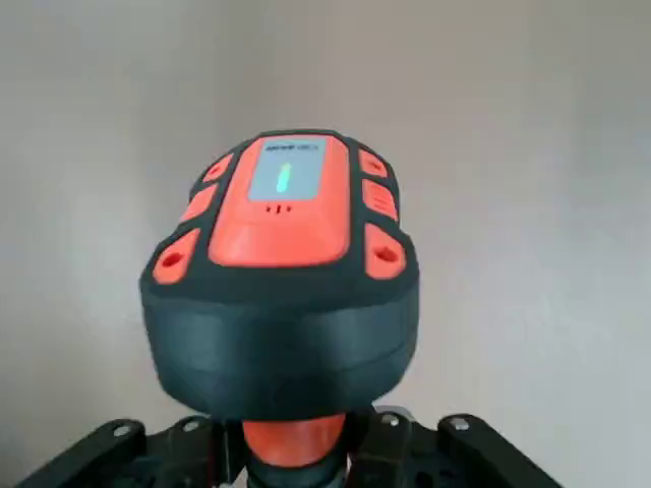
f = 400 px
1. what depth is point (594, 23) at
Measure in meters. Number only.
0.333
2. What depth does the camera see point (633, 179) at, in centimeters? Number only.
35.5
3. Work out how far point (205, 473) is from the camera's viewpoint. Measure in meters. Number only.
0.100
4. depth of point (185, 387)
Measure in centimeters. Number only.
8.7
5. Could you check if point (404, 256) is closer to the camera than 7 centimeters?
no
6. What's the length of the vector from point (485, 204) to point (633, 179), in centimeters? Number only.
13.1
